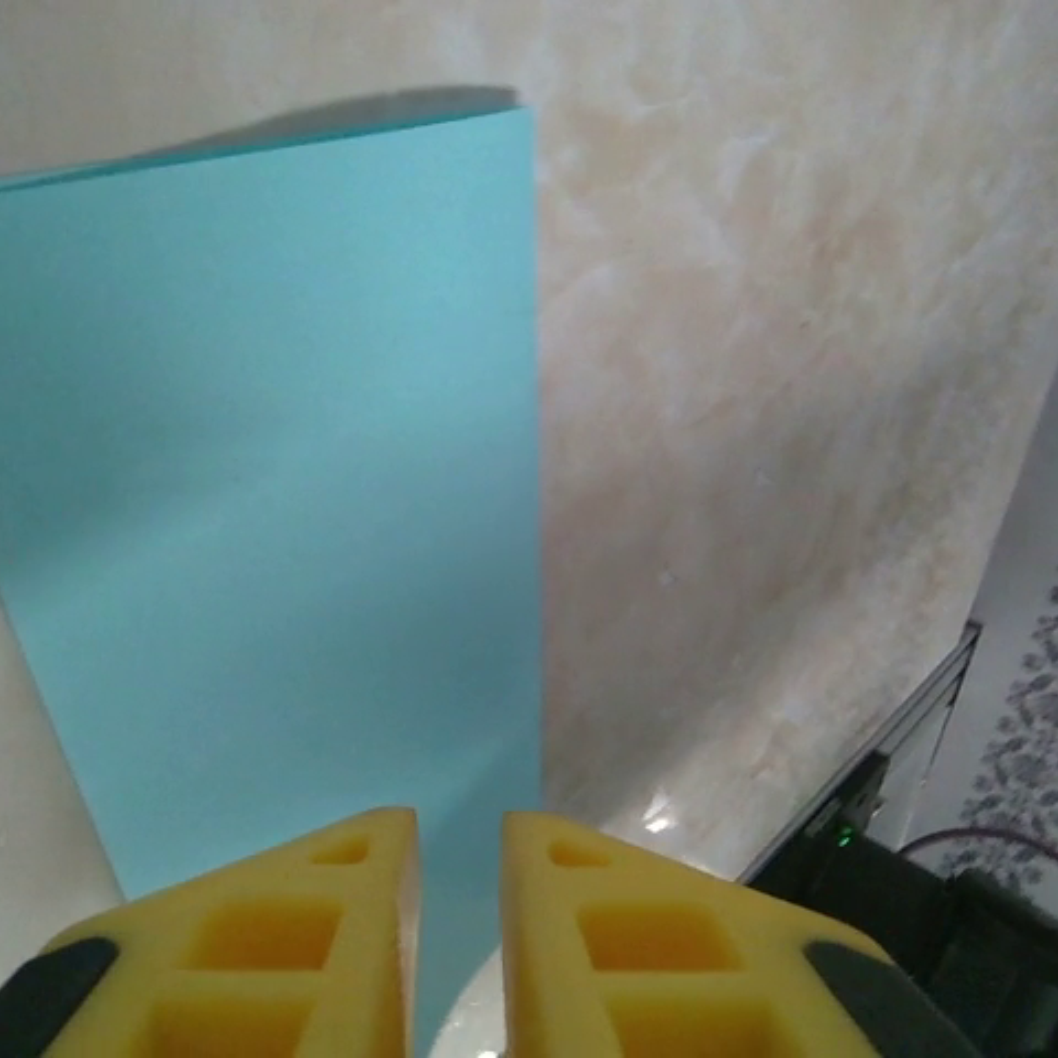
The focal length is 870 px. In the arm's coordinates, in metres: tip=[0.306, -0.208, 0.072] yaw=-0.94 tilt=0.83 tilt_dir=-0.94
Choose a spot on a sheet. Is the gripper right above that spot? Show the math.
Sheet: pixel (247, 486)
Spot straight below the gripper: (173, 651)
Error right in the picture ≈ 0.016 m
Error up in the picture ≈ 0.022 m
Picture right, in the arm's axes = (cos(yaw), sin(yaw)) = (cos(-0.94), sin(-0.94)) = (0.590, -0.808)
Picture up, in the arm's axes = (-sin(yaw), cos(yaw)) = (0.808, 0.590)
Move = error right × picture right + error up × picture up = 0.016 × (0.590, -0.808) + 0.022 × (0.808, 0.590) = (0.027, 0.000) m
Target = tip + move = (0.306, -0.208) + (0.027, 0.000) = (0.333, -0.208) m
Distance to move = √(0.027² + 0.000²) = 0.027 m
Lined up (within 0.02 m)? 0.027 ≥ 0.02, so no
